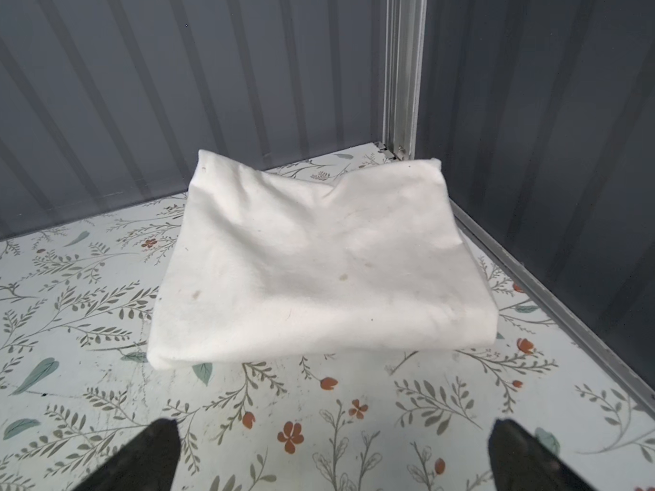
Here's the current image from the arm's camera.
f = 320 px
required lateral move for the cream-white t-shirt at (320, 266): left
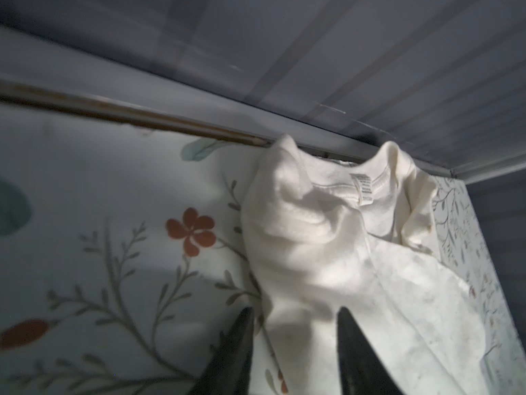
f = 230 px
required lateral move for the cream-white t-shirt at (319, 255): right
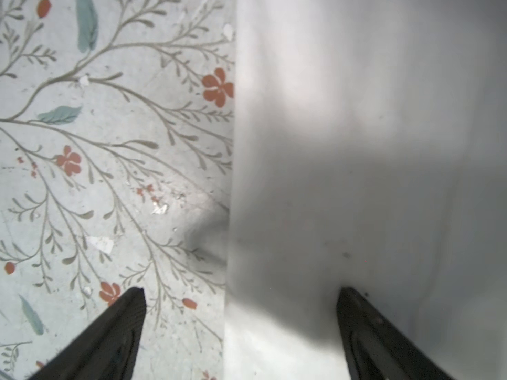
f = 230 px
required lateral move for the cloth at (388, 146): right
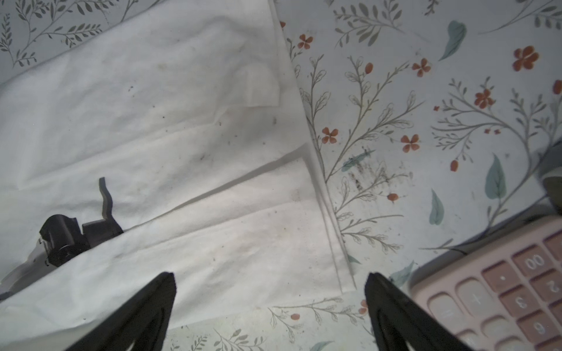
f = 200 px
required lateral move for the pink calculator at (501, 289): right
